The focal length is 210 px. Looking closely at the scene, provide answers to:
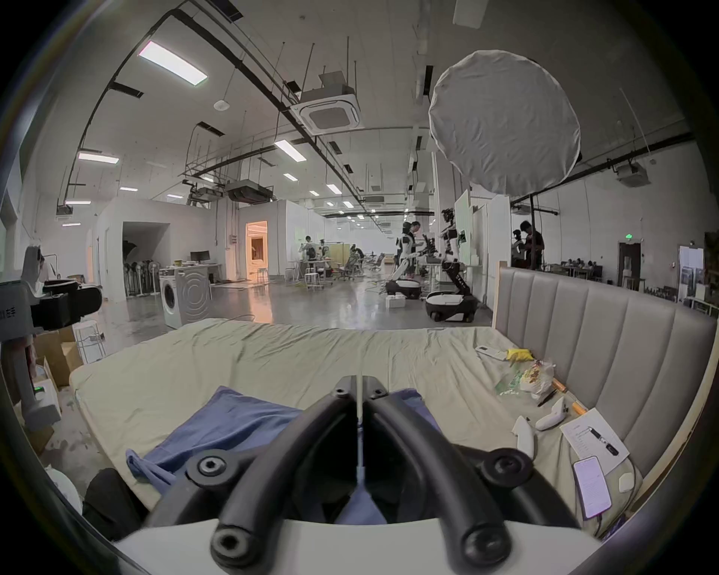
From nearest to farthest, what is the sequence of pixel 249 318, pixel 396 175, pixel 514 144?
pixel 514 144
pixel 249 318
pixel 396 175

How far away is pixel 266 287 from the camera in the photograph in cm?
576.3

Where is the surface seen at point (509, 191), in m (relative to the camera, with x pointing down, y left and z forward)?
(-0.553, -0.861, 0.943)

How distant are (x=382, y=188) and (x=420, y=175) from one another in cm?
159.0

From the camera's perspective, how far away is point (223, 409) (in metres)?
0.452

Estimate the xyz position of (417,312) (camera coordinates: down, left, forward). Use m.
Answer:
(0.389, -0.898, 3.200)

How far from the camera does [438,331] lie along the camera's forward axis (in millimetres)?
1088

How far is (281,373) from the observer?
2.269ft

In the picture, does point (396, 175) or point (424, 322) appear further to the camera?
point (396, 175)

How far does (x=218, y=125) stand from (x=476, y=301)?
26.061 ft

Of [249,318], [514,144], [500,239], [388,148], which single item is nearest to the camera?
[514,144]

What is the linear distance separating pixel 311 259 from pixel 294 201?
10.323ft

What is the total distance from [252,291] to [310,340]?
5.065 meters

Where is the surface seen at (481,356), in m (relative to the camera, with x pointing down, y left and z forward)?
(0.280, -0.493, 0.740)

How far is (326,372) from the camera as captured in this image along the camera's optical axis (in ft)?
2.342

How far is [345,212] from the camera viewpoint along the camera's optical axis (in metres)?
7.527

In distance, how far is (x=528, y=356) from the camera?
24.89 inches

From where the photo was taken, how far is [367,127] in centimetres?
550.9

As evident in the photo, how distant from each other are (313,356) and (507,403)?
2.366ft

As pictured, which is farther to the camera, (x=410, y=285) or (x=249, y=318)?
(x=410, y=285)

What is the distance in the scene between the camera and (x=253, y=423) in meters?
0.413

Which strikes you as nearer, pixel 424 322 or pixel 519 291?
pixel 519 291

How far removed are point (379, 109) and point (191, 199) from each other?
22.549ft
